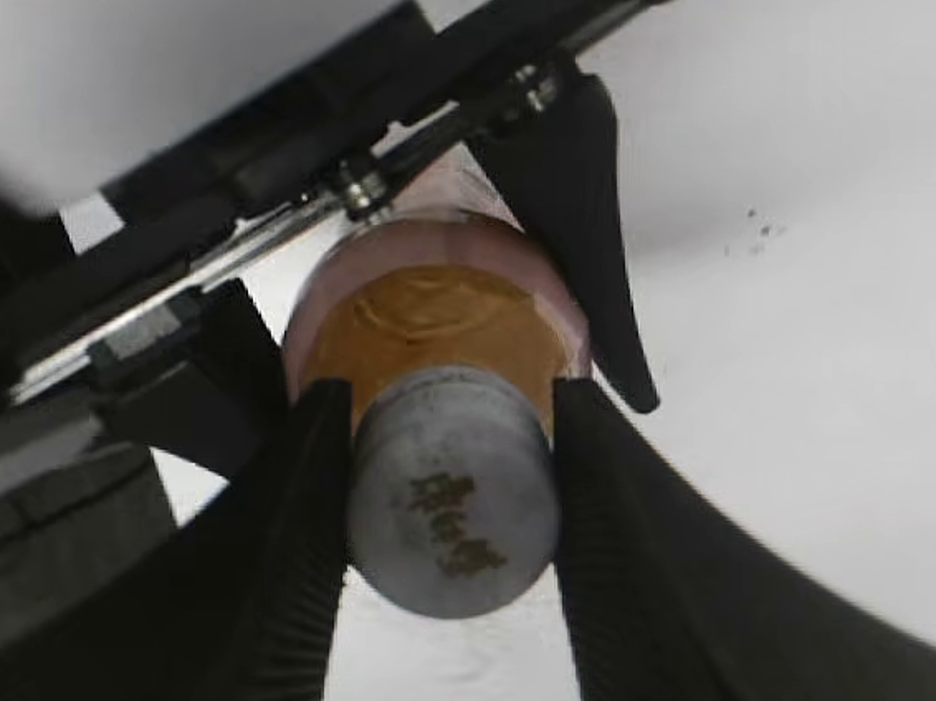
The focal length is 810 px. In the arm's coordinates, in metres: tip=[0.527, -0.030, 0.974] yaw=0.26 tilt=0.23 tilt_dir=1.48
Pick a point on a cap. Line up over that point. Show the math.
Cap: pixel (447, 518)
Going straight down, the gripper lands at: (455, 443)
Gap right in the picture ≈ -0.004 m
Gap up in the picture ≈ 0.001 m
Picture right, in the arm's axes = (cos(yaw), sin(yaw)) = (cos(0.26), sin(0.26)) = (0.966, 0.257)
Picture up, in the arm's axes = (-sin(yaw), cos(yaw)) = (-0.257, 0.966)
Move = gap right × picture right + gap up × picture up = -0.004 × (0.966, 0.257) + 0.001 × (-0.257, 0.966) = (-0.004, 0.000) m
Target = tip + move = (0.527, -0.030) + (-0.004, 0.000) = (0.523, -0.030) m
Distance to move = √((-0.004)² + 0.000²) = 0.004 m
Lined up already (within 0.02 m)? 0.004 < 0.02, so yes
